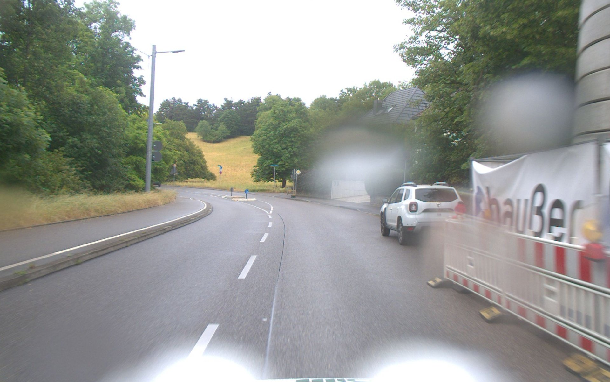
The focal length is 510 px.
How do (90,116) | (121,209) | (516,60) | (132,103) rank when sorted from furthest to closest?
1. (132,103)
2. (90,116)
3. (121,209)
4. (516,60)

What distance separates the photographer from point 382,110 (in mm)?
59183

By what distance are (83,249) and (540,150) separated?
9406mm

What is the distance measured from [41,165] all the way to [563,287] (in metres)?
19.3

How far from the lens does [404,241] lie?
46.7 feet

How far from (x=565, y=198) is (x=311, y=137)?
74.1 m

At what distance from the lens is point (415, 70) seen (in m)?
19.0

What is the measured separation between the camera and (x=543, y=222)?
5.68 m

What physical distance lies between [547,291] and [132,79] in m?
49.3

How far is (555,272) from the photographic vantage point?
501 centimetres

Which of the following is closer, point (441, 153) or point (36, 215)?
point (36, 215)

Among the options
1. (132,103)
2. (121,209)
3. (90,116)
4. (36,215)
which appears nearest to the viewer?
(36,215)

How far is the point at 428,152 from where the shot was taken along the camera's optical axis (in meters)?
25.0

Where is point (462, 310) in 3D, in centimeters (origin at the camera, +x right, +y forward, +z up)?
(202, 683, -156)

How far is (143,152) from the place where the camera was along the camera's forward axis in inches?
1380

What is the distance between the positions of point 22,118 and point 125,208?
494 centimetres

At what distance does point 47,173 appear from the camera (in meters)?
21.4

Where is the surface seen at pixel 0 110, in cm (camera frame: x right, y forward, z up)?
(-1114, 1848, 266)

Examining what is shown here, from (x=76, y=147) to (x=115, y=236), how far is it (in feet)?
53.9

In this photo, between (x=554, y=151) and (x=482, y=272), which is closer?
(x=554, y=151)

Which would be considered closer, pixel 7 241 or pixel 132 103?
pixel 7 241

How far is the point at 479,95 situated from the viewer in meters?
14.3

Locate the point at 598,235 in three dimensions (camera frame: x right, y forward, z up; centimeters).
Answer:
(246, 437, -39)
